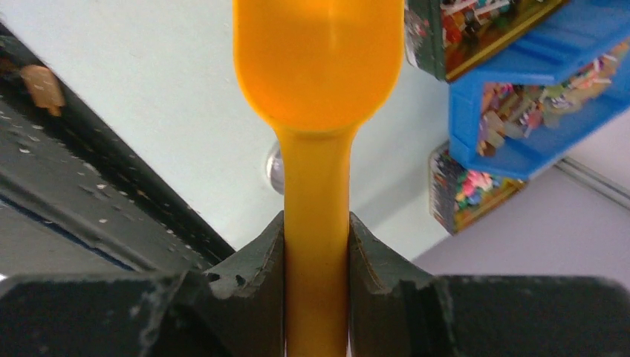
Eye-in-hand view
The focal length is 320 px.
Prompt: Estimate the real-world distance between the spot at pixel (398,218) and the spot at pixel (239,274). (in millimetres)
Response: ~483 millimetres

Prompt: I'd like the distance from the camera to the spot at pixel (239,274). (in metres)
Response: ~0.079 metres

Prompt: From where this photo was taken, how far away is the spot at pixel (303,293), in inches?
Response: ~4.1 inches

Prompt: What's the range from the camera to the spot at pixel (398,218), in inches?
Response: ~21.0 inches

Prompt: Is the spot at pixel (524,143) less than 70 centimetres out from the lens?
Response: yes

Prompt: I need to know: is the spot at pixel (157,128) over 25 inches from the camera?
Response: no

